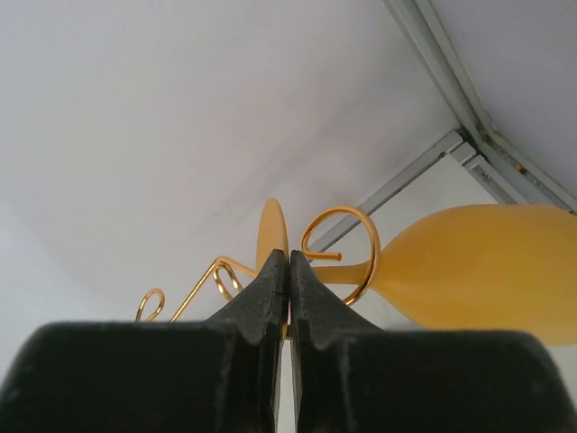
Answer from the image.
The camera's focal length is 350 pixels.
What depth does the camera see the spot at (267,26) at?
It's about 33.4 cm away.
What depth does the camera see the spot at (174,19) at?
It's about 30.6 cm away.
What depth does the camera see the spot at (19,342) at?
It's about 56.1 cm away.
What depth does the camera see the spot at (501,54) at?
It's about 29.9 cm away.
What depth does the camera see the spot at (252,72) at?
It's about 36.2 cm away.
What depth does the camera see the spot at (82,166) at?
It's about 37.9 cm away.
